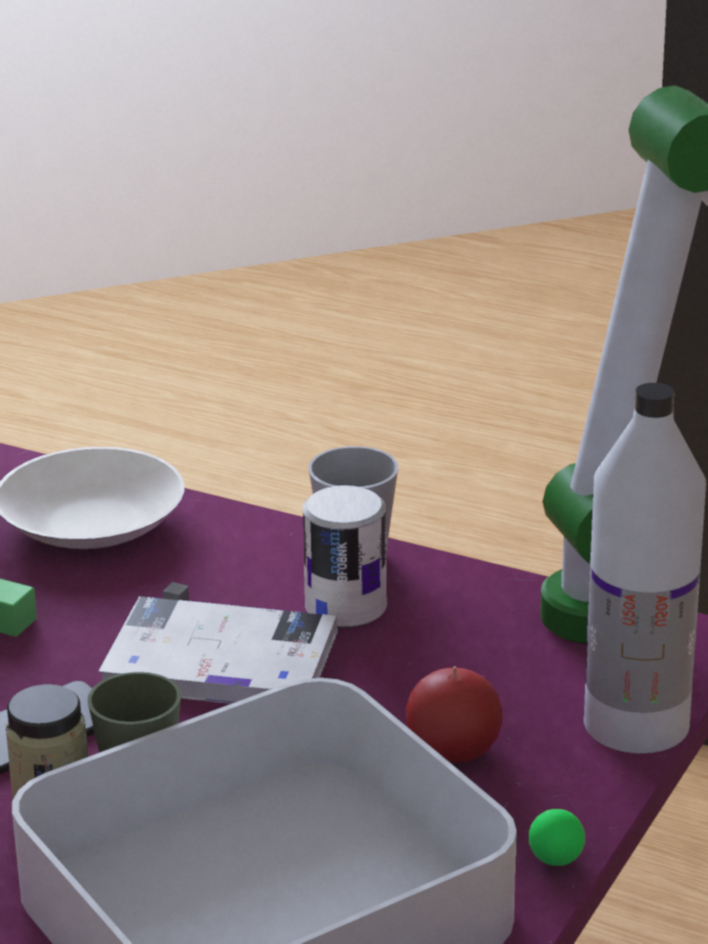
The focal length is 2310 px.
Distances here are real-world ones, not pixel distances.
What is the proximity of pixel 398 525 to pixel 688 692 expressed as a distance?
7.121ft

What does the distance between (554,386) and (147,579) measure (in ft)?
8.088

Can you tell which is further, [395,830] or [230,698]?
[230,698]

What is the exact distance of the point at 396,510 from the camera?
4.107m

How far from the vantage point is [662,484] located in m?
1.790

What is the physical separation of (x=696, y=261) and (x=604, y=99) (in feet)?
7.047

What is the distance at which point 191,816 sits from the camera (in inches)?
71.96

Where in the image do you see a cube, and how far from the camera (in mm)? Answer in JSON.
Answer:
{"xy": [176, 592], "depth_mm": 2101}

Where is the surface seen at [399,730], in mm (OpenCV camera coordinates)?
(35, 201, 1794)

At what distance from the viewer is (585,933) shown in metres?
3.088

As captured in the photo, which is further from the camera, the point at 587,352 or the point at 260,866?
the point at 587,352

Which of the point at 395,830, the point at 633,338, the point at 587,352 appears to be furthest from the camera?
the point at 587,352

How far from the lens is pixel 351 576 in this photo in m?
2.045

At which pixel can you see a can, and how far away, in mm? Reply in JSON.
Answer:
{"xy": [345, 555], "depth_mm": 2034}

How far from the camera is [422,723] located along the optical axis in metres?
1.859

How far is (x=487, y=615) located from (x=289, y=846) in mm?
380

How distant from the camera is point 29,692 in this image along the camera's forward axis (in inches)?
71.24

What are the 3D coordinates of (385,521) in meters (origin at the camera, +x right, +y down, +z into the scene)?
(0.028, 0.044, 2.056)

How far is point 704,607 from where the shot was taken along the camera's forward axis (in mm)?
3352
